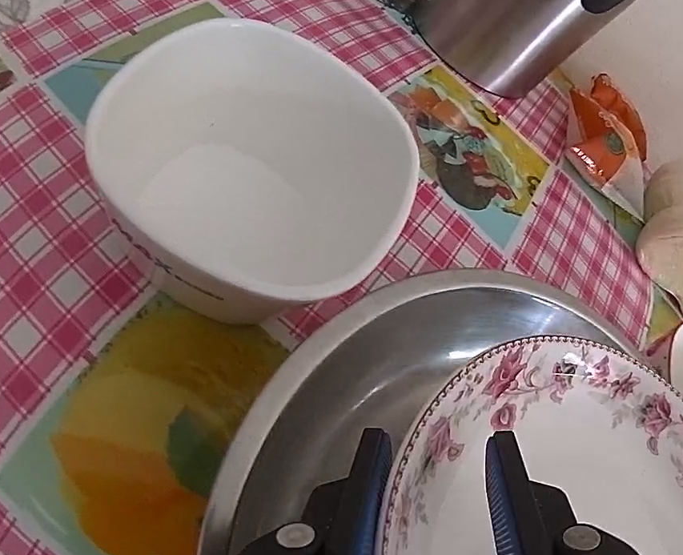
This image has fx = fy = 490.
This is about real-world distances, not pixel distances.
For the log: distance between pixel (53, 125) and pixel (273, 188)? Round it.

11 centimetres.

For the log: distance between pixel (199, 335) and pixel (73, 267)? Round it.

6 centimetres.

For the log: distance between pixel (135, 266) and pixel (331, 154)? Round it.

9 centimetres.

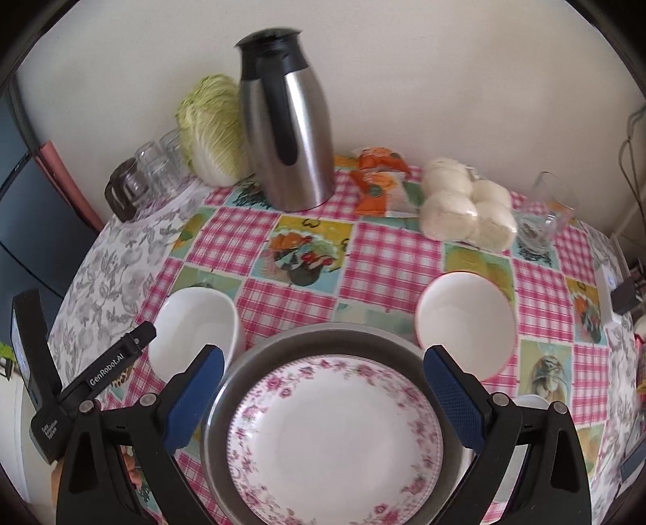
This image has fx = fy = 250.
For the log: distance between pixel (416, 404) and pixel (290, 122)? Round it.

29 centimetres.

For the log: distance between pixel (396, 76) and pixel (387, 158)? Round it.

16 centimetres.

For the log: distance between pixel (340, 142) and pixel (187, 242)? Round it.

35 centimetres.

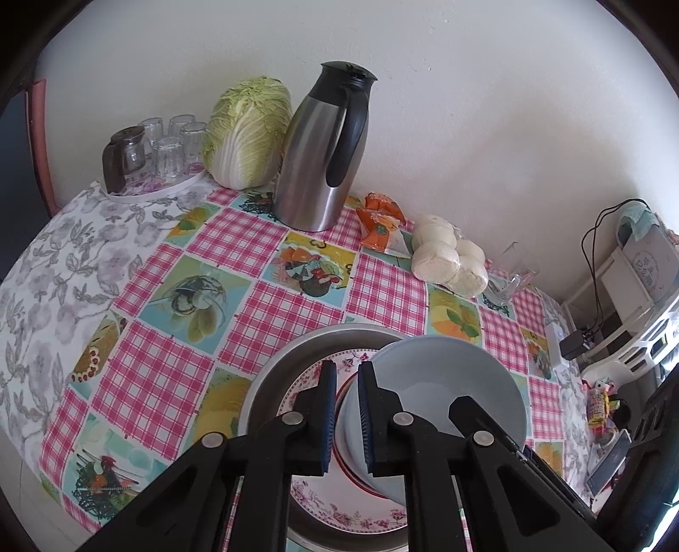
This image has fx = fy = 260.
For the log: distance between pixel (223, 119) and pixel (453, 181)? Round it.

46 centimetres.

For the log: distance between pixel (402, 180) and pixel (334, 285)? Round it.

31 centimetres.

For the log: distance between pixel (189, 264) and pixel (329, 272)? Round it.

20 centimetres.

